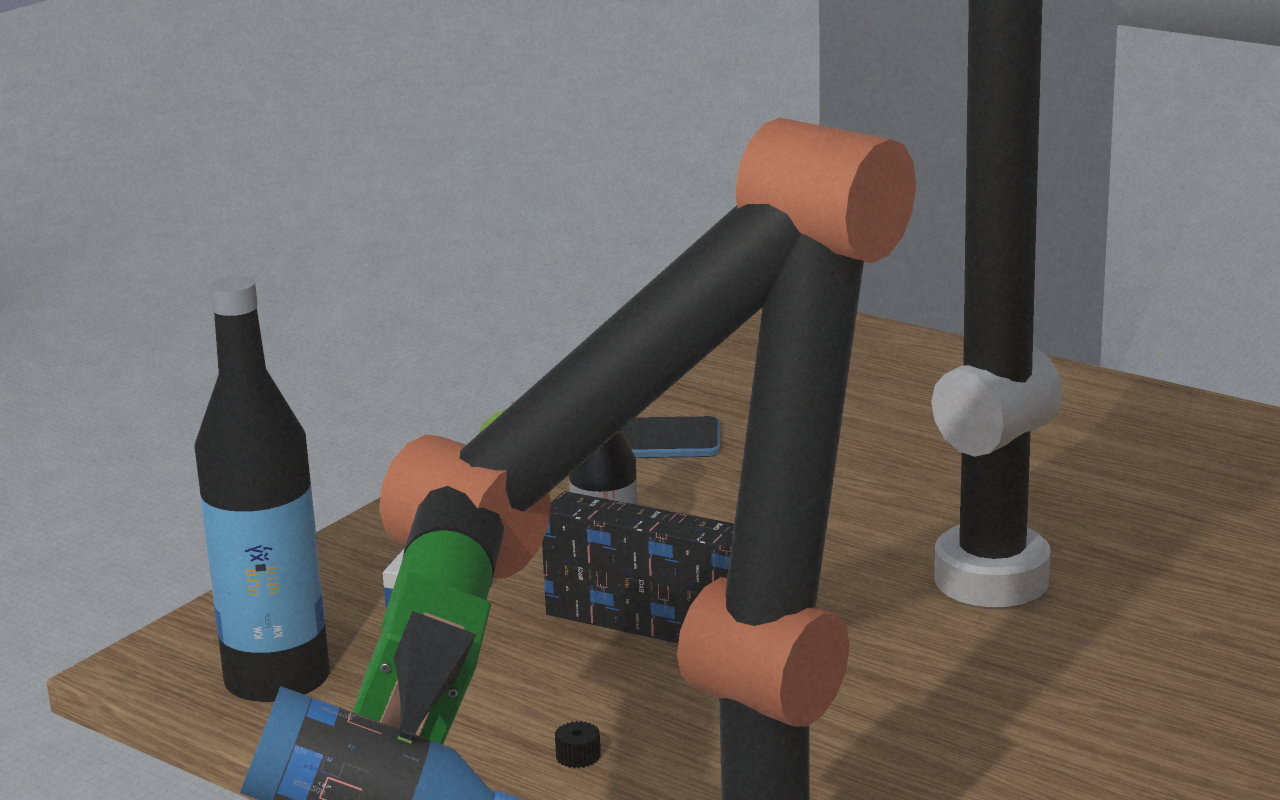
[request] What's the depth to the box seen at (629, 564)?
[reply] 166 centimeters
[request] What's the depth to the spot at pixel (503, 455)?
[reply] 126 centimeters
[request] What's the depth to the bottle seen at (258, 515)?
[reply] 155 centimeters
